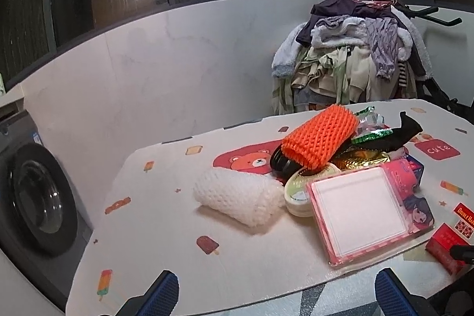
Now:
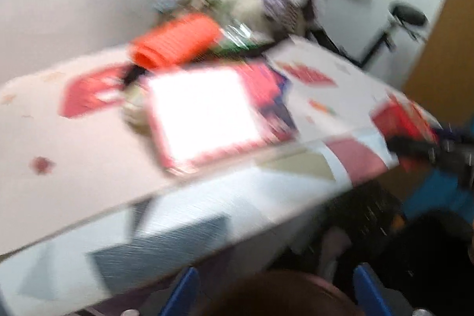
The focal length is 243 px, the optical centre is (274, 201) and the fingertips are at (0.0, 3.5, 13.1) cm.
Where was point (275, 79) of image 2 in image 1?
[412, 172]
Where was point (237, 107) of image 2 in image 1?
[386, 205]
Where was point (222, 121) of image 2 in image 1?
[375, 219]
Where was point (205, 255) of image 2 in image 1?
out of view
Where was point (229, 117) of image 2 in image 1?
[381, 215]
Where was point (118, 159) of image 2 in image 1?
[286, 248]
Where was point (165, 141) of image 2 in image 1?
[329, 240]
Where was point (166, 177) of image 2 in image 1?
[331, 269]
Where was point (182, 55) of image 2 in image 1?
[331, 152]
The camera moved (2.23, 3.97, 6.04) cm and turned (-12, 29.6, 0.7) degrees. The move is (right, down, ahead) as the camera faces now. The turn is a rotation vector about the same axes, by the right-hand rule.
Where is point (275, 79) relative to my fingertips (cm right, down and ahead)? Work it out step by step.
Same point in image 1: (412, 172)
Lens distortion: too large to triangulate
Depth ≈ 27.1 cm
Right of the camera ≈ 0.1 cm
Down from the camera ≈ -15.0 cm
From the fingertips = (right, down, depth) - fingertips = (0.1, -15.0, 27.1) - (0.0, 3.5, 13.1) = (0.1, -18.5, 14.0) cm
If I closed now, would that point be between the fingertips? no
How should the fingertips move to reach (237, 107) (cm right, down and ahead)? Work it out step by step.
Same point in image 1: (386, 205)
Lens distortion: too large to triangulate
Depth ≈ 23.5 cm
Right of the camera ≈ -3.8 cm
Down from the camera ≈ -9.7 cm
From the fingertips = (right, down, depth) - fingertips = (-3.8, -9.7, 23.5) - (0.0, 3.5, 13.1) = (-3.8, -13.2, 10.4) cm
If I closed now, would that point be between the fingertips? no
